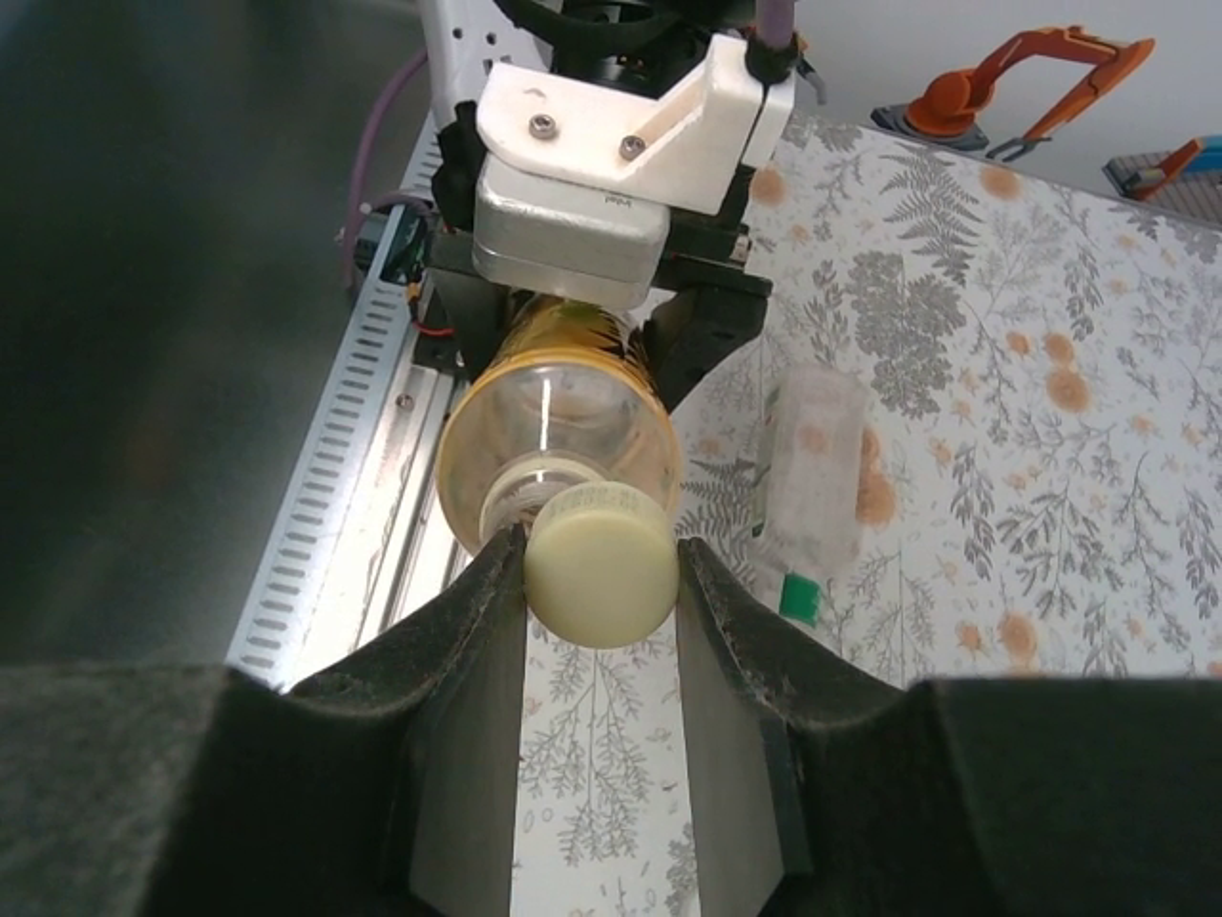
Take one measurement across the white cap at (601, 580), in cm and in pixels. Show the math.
Actual size ≈ 3.1 cm
Edges: (601, 482), (601, 648)
Apparent size = 648 - 482 = 166 px
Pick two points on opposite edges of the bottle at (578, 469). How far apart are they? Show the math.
Actual size ≈ 6.0 cm
Edges: (437, 465), (680, 473)
Apparent size = sqrt((680 - 437)^2 + (473 - 465)^2) = 243 px
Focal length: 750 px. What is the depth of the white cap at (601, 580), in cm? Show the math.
Depth = focal length * actual size / apparent size = 750 * 3.1 / 166 = 14.0 cm
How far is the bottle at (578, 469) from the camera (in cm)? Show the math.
Depth = focal length * actual size / apparent size = 750 * 6.0 / 243 = 18.5 cm
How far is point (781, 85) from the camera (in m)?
0.143
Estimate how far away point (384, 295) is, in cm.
54.1
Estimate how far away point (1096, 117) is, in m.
0.716
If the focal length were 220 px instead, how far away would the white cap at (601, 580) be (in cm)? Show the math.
Depth = focal length * actual size / apparent size = 220 * 3.1 / 166 = 4.1 cm
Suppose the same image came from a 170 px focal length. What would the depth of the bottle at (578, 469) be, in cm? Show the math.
Depth = focal length * actual size / apparent size = 170 * 6.0 / 243 = 4.2 cm
